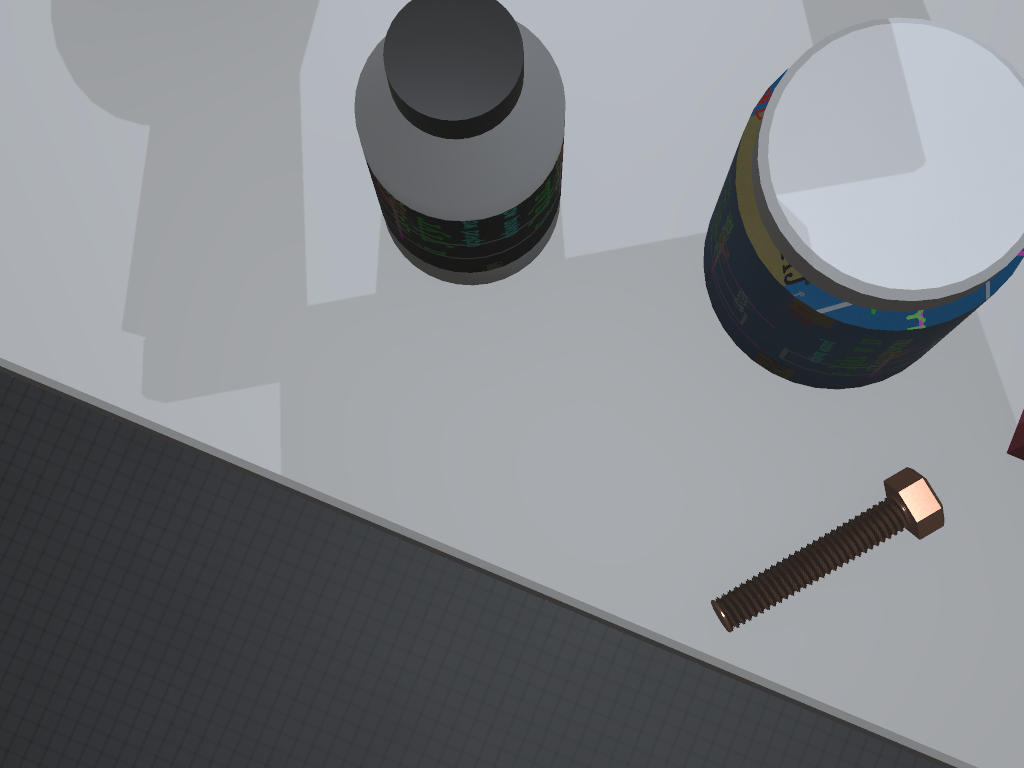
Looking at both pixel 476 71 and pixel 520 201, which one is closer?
pixel 476 71

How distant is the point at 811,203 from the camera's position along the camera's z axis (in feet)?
1.26

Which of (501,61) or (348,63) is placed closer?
(501,61)

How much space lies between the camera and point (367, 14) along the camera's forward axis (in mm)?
502

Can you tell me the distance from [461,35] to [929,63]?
102 mm

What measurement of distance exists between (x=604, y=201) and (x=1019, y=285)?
0.378ft

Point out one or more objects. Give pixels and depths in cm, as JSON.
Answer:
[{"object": "bottle", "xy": [463, 138], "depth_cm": 39.1}, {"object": "bolt", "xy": [837, 547], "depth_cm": 46.2}]

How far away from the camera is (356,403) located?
483mm

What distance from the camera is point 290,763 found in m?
1.15

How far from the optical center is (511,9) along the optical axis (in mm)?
501

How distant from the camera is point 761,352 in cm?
46.4

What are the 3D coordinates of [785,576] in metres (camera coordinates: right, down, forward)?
(0.071, 0.050, 0.463)

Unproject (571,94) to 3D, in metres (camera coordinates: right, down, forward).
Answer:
(0.017, -0.081, 0.497)

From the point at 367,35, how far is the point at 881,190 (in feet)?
0.58

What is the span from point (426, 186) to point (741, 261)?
0.08 metres

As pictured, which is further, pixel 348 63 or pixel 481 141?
pixel 348 63

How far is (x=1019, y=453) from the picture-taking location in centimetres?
47.2

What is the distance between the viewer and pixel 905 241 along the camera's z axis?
382mm
